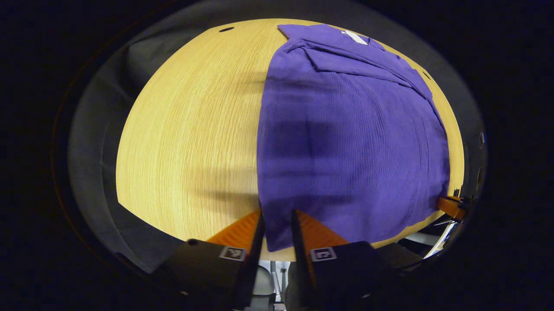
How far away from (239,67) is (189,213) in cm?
26.4

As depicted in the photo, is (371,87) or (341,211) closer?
(341,211)

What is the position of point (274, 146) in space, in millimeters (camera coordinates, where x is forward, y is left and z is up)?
(150, 3, 16)

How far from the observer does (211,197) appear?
0.144m

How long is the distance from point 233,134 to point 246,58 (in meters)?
0.177

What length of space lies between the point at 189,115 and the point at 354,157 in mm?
231

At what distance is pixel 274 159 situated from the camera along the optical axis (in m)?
0.147

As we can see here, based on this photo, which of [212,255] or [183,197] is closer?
[212,255]

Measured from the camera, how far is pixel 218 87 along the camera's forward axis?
17.1 cm

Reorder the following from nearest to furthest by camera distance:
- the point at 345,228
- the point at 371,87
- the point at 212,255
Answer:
the point at 212,255 → the point at 345,228 → the point at 371,87

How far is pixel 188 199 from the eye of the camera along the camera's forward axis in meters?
0.143

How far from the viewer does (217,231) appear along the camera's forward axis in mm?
135

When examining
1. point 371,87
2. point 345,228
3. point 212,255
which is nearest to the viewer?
point 212,255

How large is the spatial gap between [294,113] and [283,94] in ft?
0.120

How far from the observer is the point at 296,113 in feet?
0.520

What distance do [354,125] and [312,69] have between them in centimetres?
12.4

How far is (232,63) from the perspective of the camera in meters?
0.182

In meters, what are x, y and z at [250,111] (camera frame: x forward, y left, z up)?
(0.161, 0.033, 0.068)

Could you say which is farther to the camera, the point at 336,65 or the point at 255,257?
the point at 336,65

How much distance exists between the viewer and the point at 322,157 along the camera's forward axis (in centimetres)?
14.6

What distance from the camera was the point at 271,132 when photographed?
15.4cm

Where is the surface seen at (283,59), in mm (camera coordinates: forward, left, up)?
(177, -11, 192)

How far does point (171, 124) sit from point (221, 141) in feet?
0.345
